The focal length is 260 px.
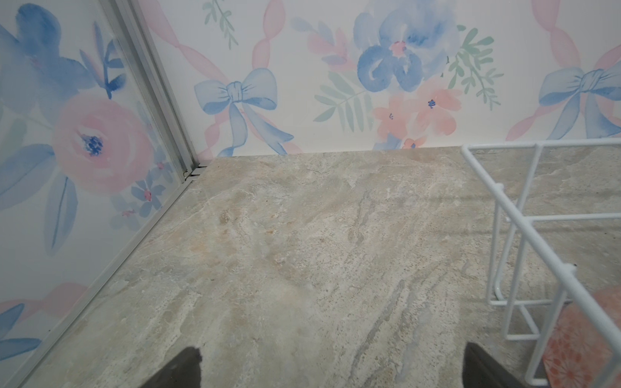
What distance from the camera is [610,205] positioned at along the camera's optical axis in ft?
0.876

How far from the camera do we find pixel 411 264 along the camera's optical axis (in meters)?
0.237

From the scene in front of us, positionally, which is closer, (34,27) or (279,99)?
(34,27)

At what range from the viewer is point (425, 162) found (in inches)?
15.29

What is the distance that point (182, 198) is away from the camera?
0.383m

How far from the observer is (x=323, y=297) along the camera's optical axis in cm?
22.1

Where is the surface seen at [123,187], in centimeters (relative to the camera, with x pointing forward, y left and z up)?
(39.0, 26.8, 0.7)

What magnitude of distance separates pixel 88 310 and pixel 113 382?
87mm

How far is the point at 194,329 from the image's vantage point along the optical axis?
21.4cm

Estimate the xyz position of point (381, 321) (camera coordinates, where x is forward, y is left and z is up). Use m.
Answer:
(0.196, -0.057, -0.096)

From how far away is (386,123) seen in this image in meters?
0.449

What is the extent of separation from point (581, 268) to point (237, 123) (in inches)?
19.43

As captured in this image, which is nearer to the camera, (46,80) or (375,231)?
(375,231)

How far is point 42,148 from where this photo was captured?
0.973 ft

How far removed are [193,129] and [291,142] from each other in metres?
0.180

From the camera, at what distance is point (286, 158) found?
452mm

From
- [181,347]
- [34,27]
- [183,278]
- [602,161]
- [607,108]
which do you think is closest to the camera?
[181,347]

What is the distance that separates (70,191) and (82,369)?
204 millimetres

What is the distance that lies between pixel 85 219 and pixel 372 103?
0.432 metres

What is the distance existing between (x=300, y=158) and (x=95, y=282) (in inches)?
12.61

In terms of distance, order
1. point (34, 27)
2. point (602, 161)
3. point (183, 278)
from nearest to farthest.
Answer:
point (183, 278), point (34, 27), point (602, 161)

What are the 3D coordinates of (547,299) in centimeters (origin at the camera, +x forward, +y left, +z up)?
(19.2, -19.5, -8.0)

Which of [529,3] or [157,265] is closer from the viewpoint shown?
[157,265]
